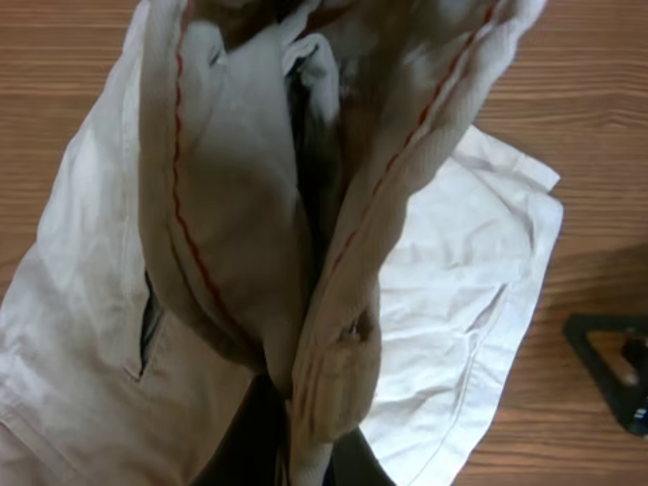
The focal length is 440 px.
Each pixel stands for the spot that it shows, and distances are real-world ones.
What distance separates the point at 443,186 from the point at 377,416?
160mm

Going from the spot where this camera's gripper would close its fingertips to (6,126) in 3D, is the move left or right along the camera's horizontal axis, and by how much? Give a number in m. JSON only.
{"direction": "left", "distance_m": 0.199}

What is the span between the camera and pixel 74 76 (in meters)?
0.273

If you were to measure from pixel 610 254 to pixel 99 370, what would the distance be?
0.360 m

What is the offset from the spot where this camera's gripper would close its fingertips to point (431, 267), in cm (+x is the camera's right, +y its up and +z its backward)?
(7.9, 1.7, -20.5)

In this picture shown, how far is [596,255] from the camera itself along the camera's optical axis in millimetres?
325

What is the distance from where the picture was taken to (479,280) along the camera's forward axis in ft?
1.006

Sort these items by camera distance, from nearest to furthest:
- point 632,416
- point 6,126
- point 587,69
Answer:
point 632,416, point 6,126, point 587,69

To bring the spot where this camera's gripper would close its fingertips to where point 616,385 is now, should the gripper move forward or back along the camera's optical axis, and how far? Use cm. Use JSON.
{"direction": "forward", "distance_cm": 14.8}

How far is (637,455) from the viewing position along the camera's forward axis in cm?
34.1

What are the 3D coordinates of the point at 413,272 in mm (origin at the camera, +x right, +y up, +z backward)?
(60, -19, -298)

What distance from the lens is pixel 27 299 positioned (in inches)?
10.55

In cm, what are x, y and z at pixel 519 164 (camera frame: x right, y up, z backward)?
(13.4, 5.4, -31.0)

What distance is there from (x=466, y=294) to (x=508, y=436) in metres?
0.115

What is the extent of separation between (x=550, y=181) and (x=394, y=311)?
0.142m

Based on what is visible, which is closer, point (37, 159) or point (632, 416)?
point (632, 416)

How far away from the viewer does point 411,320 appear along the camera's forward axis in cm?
29.9

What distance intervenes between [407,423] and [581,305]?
153 millimetres

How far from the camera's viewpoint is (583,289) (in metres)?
0.326

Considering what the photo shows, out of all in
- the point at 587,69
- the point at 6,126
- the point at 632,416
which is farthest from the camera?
the point at 587,69

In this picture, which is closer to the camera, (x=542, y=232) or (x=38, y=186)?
(x=38, y=186)

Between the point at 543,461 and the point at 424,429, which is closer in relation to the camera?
the point at 424,429

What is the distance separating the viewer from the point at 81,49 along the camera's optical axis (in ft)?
0.892

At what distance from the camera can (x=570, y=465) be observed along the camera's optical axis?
33.5 centimetres

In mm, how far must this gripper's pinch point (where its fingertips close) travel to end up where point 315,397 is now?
16

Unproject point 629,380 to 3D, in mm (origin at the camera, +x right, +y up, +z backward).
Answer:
(219, -99, -326)

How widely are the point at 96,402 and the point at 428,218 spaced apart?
246mm
